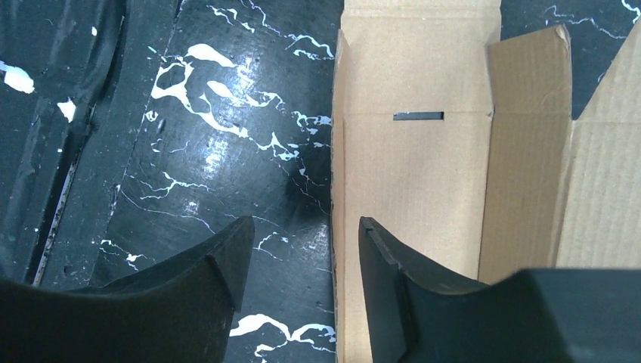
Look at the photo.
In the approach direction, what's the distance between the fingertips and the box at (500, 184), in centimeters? Something like 3.7 centimeters.
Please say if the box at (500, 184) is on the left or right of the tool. Easy: right.
